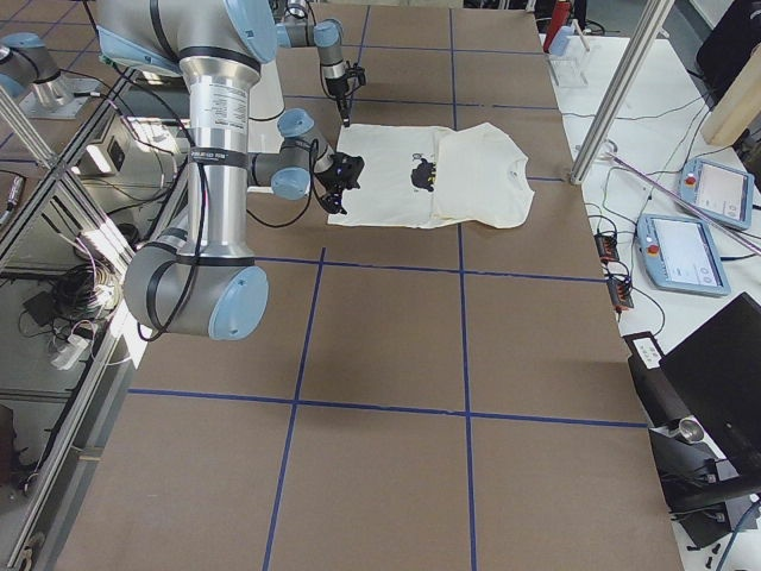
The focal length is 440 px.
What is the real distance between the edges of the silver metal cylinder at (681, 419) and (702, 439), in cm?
6.4
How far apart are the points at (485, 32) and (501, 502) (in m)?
1.981
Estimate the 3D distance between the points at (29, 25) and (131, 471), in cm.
226.9
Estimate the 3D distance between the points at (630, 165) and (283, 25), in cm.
133.0
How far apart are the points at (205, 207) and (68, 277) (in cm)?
185.5
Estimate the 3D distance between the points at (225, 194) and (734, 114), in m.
1.861
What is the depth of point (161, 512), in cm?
89.0
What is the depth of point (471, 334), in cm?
112.3
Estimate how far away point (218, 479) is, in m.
0.925
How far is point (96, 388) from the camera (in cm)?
181.9
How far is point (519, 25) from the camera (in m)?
2.068
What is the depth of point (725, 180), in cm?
159.4
